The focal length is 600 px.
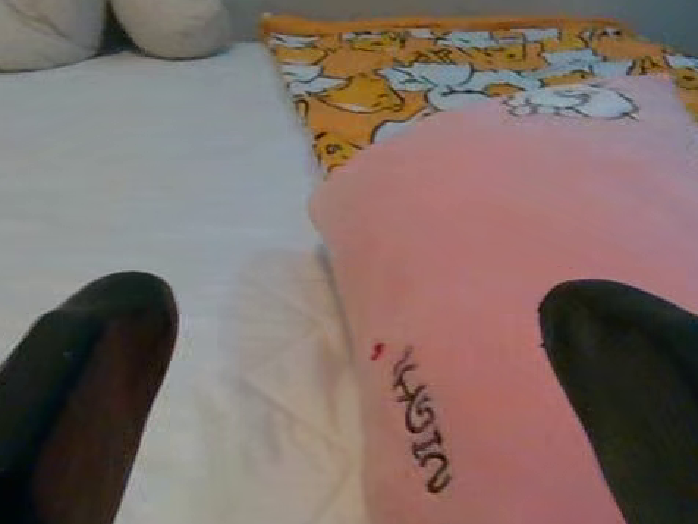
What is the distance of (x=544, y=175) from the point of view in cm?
29.4

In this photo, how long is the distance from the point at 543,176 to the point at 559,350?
0.678ft

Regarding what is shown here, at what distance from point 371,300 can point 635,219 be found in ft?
0.40

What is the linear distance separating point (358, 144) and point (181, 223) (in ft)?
0.81

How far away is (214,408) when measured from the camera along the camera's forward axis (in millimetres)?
358

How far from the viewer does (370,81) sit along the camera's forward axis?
90.7 cm

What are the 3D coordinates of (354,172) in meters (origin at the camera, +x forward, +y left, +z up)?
(0.393, -0.003, 0.059)

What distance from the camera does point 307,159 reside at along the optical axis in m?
0.69

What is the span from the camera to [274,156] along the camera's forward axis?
69.1 centimetres

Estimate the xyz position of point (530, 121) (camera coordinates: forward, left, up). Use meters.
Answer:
(0.344, -0.104, 0.081)

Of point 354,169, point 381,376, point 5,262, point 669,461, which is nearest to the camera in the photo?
point 669,461

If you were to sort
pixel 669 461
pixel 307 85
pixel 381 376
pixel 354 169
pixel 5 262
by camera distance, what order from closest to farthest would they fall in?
pixel 669 461
pixel 381 376
pixel 354 169
pixel 5 262
pixel 307 85

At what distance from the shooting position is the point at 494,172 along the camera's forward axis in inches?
12.13

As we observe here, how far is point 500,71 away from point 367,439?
2.829 feet

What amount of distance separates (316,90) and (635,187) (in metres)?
0.65

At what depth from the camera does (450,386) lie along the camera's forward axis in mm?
225

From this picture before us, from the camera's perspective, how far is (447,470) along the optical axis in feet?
0.69

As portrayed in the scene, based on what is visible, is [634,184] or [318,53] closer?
[634,184]

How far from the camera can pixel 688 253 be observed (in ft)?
0.79

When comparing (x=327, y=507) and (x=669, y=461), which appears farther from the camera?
(x=327, y=507)

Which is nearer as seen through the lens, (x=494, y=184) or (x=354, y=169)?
(x=494, y=184)

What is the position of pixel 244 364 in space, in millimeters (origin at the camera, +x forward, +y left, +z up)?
(393, 69, -68)

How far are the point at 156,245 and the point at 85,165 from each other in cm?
20.8
